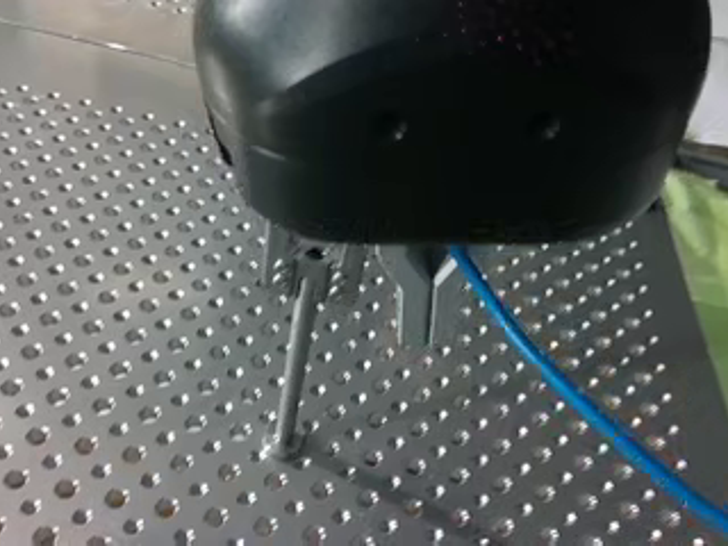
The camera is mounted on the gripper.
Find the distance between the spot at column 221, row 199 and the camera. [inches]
16.1 in
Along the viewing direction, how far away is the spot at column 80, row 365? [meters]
0.321 m
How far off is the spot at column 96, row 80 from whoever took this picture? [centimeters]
46.5 cm
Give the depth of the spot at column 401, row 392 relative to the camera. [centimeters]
33.5 cm
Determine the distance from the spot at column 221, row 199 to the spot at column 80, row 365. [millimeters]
131 mm
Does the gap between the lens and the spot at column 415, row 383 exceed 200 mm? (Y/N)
Y
